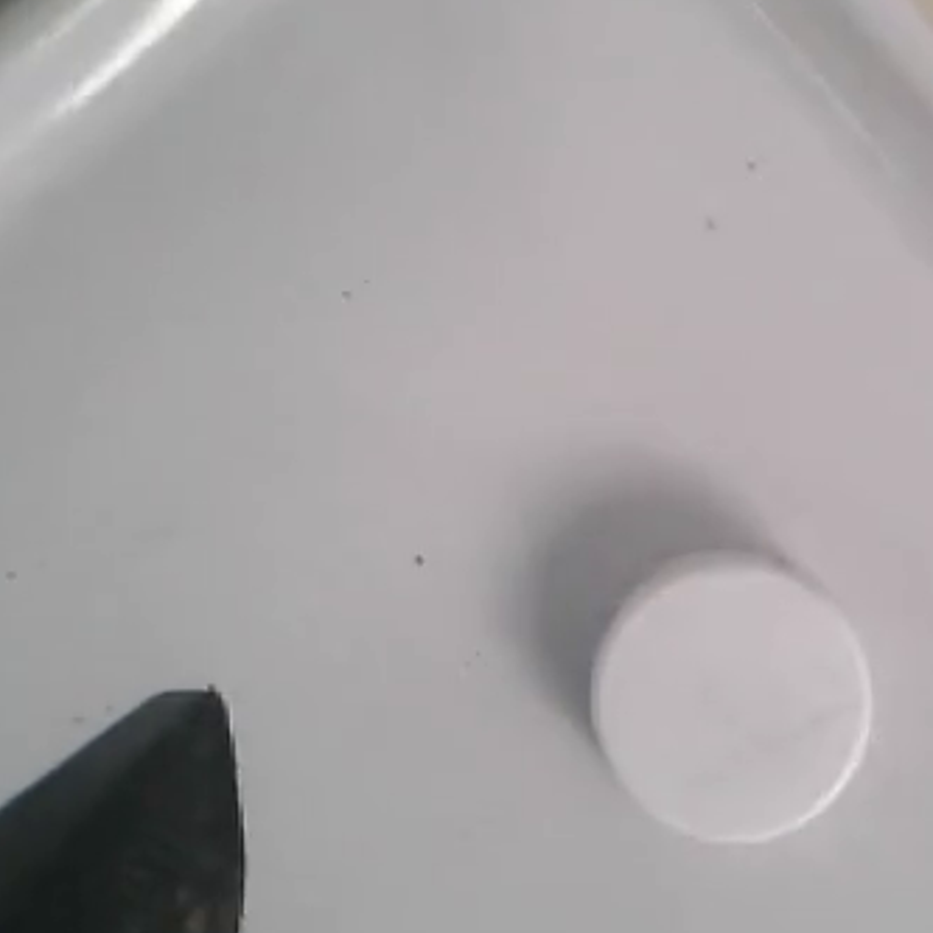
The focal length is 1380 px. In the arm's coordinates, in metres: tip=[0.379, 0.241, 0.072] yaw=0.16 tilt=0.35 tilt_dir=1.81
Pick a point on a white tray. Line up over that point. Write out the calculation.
White tray: at (472, 219)
Where the gripper would land: (666, 631)
Gap right in the image ≈ -0.031 m
Gap up in the image ≈ 0.061 m
Image right, in the arm's axes = (cos(yaw), sin(yaw)) = (cos(0.16), sin(0.16)) = (0.987, 0.159)
Image up, in the arm's axes = (-sin(yaw), cos(yaw)) = (-0.159, 0.987)
Move = gap right × image right + gap up × image up = -0.031 × (0.987, 0.159) + 0.061 × (-0.159, 0.987) = (-0.040, 0.055) m
Goal = tip + move = (0.379, 0.241) + (-0.040, 0.055) = (0.339, 0.296) m
Length of the move = √((-0.040)² + 0.055²) = 0.068 m
Lined up before moving (within 0.02 m)? 0.068 ≥ 0.02, so no
